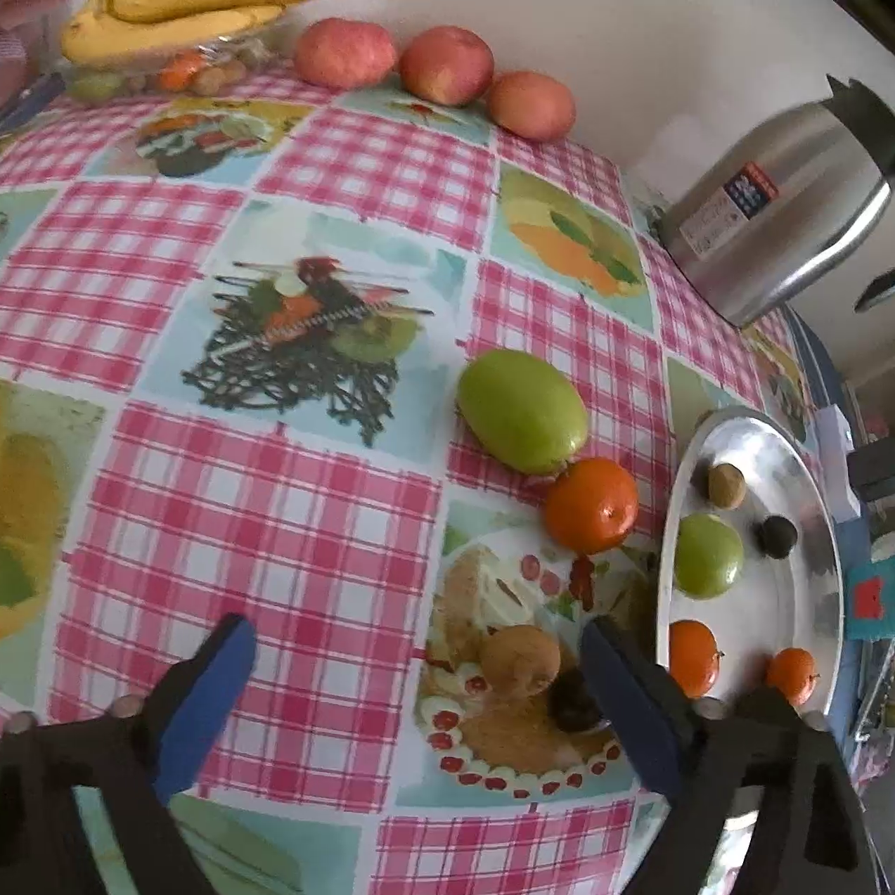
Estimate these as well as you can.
A box must be placed so both the dark fruit located at (777, 534) and the orange located at (593, 499) are to its left in the image. Which one should it sit just beside, the dark fruit located at (777, 534) or the orange located at (593, 499)?
Answer: the dark fruit
Which way could the dark fruit located at (777, 534) slide in the image and risk hitting the green fruit located at (526, 414), left or right?
Answer: left
Which side of the plate located at (780, 604) do I nudge, right or left, so it ends up closer to the middle of the image?
Answer: right
Relative to the orange located at (593, 499), is steering to the left a move toward or away from it?
Answer: away from
